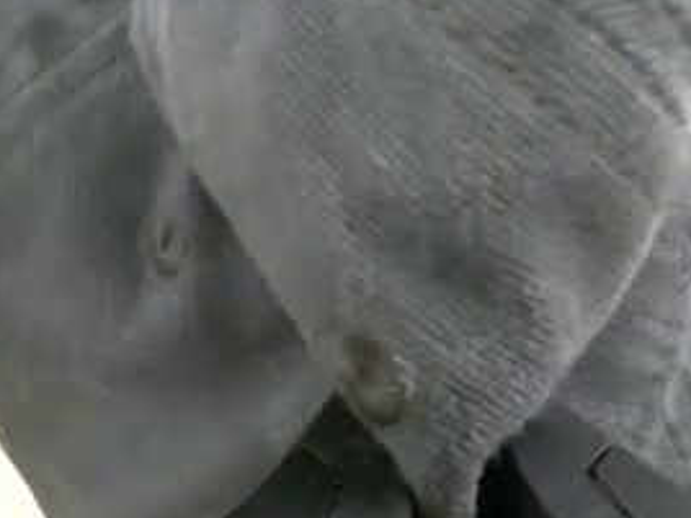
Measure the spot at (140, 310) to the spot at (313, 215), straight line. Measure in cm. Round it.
4 centimeters
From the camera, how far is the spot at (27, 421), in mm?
122 millimeters
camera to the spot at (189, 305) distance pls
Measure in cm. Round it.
11 centimeters
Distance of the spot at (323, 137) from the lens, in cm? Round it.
8 centimeters
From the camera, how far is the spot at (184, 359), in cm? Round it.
11 centimeters
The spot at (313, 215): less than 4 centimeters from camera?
No
